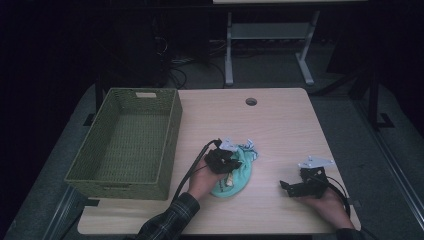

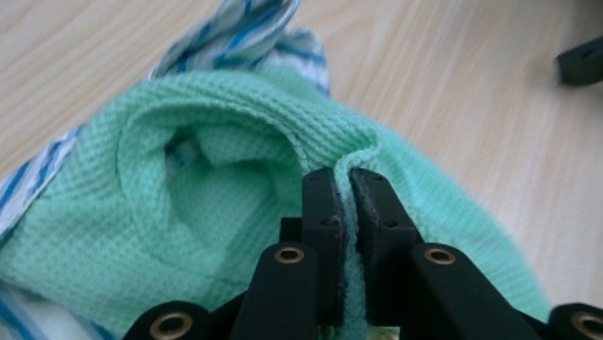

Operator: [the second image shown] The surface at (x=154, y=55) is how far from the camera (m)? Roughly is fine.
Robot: It's roughly 0.16 metres from the lens.
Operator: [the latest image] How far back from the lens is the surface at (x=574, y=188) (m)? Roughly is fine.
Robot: It's about 0.15 metres away.
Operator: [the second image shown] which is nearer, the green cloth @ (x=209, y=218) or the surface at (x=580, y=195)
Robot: That would be the green cloth @ (x=209, y=218).
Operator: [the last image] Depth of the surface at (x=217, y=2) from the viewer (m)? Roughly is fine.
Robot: The camera is 0.19 metres from the surface at (x=217, y=2).
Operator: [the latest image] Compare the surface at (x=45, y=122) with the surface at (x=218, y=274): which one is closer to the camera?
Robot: The surface at (x=218, y=274) is closest.
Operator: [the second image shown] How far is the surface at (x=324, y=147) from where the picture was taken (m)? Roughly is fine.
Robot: Roughly 0.10 metres from the viewpoint.
